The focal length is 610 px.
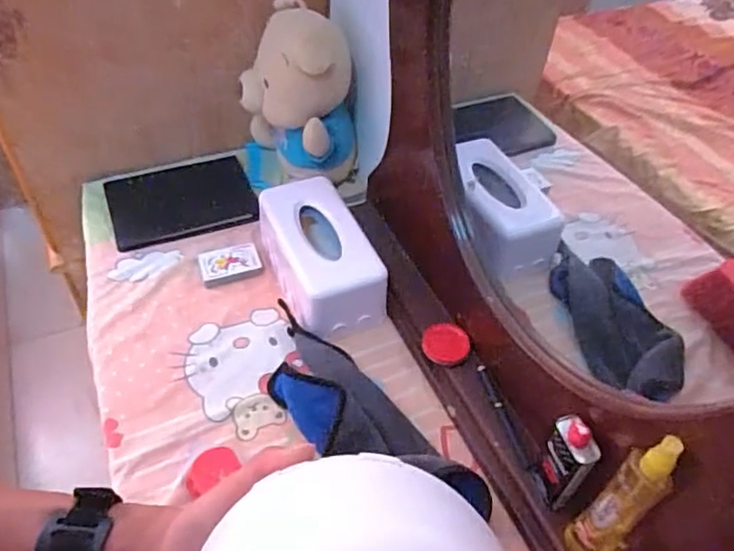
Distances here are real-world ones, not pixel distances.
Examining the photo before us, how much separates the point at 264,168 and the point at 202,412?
0.53m

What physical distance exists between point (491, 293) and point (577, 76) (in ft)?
4.24

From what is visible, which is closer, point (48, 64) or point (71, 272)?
point (48, 64)

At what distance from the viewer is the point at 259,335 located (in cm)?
87.0

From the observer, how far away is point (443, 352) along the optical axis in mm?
815

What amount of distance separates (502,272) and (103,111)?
704 millimetres

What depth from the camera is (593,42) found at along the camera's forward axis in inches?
72.96

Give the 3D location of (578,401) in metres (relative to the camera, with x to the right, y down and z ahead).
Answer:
(0.219, 0.130, 0.630)

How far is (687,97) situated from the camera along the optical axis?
170.8 centimetres

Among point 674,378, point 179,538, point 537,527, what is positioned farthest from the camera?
point 674,378

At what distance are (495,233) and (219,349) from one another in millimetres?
440

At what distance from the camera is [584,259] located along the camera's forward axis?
98.6cm

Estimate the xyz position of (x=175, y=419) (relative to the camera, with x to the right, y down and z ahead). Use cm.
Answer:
(-24.3, 18.3, 77.1)

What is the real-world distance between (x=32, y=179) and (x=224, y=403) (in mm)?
591

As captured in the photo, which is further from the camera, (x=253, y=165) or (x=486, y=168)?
(x=253, y=165)

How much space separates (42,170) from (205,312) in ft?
1.43

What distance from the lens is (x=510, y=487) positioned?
717 mm

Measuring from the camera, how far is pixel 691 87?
170.7cm

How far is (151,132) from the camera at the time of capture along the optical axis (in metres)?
1.05

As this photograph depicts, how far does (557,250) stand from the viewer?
97.8cm

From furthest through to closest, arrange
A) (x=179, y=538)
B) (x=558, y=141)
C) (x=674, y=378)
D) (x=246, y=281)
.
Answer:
(x=558, y=141) → (x=246, y=281) → (x=674, y=378) → (x=179, y=538)

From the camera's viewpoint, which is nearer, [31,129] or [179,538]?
[179,538]

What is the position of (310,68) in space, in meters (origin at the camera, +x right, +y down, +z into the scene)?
(-0.082, -0.301, 0.883)
